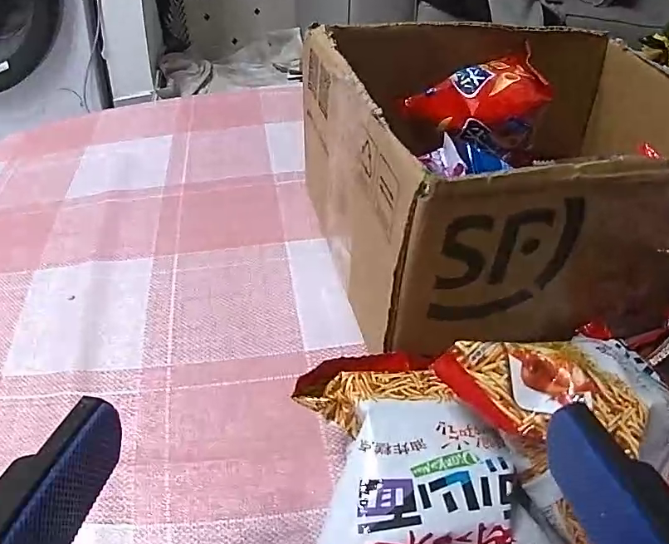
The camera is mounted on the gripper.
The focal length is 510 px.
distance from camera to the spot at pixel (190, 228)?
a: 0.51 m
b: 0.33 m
b
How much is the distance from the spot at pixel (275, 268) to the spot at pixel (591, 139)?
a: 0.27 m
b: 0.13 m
a
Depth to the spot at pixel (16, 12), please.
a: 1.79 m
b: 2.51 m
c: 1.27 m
c
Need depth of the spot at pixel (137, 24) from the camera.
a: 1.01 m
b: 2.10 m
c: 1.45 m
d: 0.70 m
c
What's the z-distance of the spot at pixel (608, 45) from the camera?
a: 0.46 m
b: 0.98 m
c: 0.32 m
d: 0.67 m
c
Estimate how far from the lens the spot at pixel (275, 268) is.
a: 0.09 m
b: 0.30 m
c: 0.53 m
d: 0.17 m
b
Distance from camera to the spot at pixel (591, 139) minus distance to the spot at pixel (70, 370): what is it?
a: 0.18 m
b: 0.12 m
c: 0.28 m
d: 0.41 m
b
